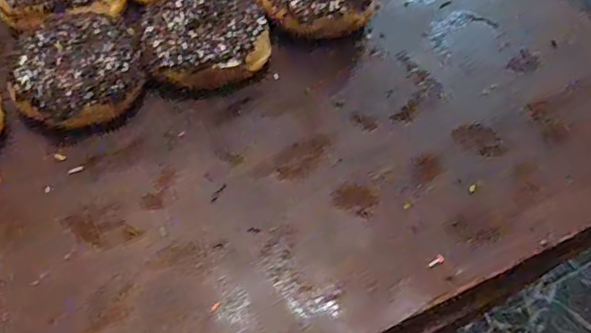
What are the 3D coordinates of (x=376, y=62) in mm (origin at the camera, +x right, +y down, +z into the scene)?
(60, -78, 406)

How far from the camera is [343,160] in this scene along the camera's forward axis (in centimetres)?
35.4

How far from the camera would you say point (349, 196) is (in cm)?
34.2

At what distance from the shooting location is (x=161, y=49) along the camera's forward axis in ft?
1.183

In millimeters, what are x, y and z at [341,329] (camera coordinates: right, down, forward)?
(24, 86, 297)

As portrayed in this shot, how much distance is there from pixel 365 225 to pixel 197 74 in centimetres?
14.8

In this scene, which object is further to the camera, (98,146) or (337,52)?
(337,52)

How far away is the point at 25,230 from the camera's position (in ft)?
1.047

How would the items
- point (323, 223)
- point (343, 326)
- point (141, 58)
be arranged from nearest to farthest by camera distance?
1. point (343, 326)
2. point (323, 223)
3. point (141, 58)

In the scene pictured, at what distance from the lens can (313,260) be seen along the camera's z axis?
315mm

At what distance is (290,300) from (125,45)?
0.652ft

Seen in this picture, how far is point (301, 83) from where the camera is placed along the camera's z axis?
0.386m

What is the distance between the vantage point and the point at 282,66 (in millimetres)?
390

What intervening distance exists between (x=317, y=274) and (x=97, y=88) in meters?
0.180

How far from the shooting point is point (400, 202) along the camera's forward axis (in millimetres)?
337

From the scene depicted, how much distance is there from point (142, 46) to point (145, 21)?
0.027 meters

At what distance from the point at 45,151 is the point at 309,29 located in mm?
201

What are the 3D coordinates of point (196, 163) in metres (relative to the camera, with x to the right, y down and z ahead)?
(-0.064, -0.002, 0.346)

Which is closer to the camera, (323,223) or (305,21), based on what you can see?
(323,223)

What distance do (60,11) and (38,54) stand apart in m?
0.051

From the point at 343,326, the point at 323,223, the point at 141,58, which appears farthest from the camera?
the point at 141,58

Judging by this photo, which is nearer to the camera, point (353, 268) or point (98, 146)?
point (353, 268)

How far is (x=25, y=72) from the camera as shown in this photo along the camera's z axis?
1.120 feet
